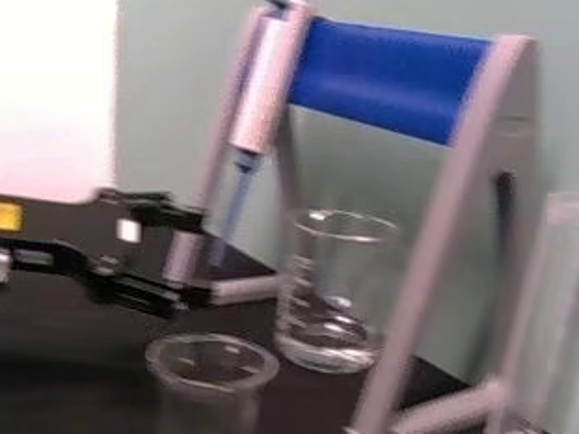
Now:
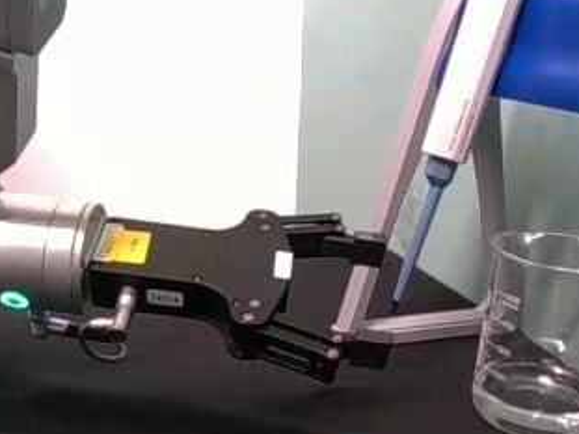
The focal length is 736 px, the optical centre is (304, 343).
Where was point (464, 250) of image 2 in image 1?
[266, 227]
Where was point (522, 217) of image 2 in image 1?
[313, 197]
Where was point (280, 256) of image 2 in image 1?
[125, 224]
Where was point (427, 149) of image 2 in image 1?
[235, 143]
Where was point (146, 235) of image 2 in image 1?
[16, 207]
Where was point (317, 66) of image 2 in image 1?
[129, 60]
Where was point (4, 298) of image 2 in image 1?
out of view
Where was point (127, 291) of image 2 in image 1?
[2, 252]
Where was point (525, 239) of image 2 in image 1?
[316, 216]
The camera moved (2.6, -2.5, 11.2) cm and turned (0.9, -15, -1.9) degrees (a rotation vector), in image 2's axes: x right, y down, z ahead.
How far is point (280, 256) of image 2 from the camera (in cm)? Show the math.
In image 1: (125, 224)
Lens distortion: small
With the camera's turn undone = (125, 224) rotated by (-0.9, 15, 1.9) degrees = (325, 236)
Shift in x = 325 - 280 = 45 px
Pixels from centre = 325 - 304 = 21 px
Depth = (focal length * move right - pixels from centre * move ahead) / shift = (736 * 2.6 - 21 * 11.2) / 45 = (1913.6 - 235.2) / 45 = 1678.4 / 45 = 37.3 cm
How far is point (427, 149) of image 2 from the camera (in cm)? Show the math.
In image 1: (235, 143)
Lens distortion: small
With the camera's turn undone = (235, 143) rotated by (-0.9, 15, 1.9) degrees = (436, 154)
Shift in x = 436 - 427 = 9 px, too small to triangulate
Depth: about 46.8 cm
